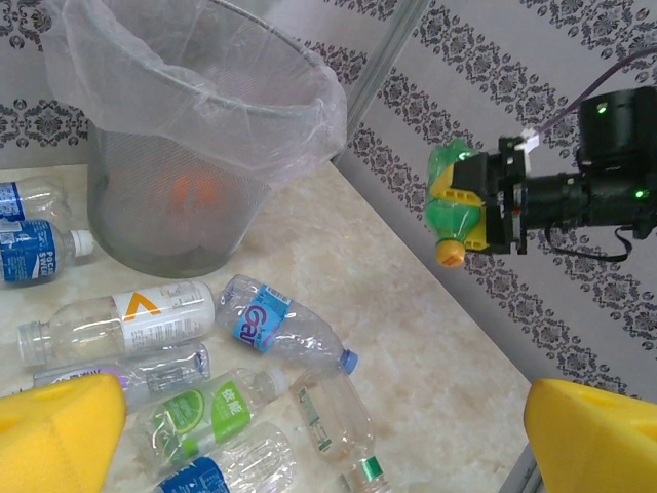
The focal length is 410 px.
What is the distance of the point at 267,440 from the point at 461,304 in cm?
54.7

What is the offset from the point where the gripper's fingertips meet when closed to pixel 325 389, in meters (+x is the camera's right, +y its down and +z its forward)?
(0.004, 0.136, 0.396)

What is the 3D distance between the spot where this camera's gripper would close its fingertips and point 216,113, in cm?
29.7

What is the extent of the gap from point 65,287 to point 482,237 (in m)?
0.484

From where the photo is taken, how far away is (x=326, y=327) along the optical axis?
531mm

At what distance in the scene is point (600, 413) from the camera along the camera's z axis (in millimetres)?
73

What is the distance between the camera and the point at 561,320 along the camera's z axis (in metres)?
0.705

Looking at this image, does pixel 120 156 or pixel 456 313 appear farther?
pixel 456 313

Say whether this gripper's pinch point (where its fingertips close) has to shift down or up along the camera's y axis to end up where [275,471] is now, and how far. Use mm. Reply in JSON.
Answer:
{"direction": "down", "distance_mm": 178}

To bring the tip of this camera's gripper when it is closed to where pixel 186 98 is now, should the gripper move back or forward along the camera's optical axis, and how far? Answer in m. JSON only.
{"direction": "forward", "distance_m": 0.233}

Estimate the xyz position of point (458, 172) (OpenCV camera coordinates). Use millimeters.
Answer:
(145, -83, 429)

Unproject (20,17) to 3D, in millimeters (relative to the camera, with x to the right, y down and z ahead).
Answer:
(-321, -247, 427)

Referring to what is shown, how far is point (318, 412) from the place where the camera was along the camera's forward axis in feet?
1.537

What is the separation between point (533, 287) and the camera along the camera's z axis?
0.724m

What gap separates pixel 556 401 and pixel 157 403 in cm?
42.4

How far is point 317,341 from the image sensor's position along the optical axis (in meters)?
0.518

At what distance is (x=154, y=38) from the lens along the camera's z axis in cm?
49.0

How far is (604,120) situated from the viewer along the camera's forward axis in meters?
0.376

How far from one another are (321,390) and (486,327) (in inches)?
17.33

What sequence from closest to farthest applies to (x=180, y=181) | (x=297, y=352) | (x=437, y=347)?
(x=180, y=181) < (x=297, y=352) < (x=437, y=347)

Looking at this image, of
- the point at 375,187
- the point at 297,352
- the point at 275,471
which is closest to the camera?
the point at 275,471

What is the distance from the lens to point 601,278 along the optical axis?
64.9 cm

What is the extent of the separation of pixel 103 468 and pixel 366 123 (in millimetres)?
880

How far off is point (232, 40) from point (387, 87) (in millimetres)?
401

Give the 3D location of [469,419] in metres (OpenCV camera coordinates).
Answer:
(0.222, 0.254, 0.601)

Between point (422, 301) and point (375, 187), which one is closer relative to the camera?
point (422, 301)
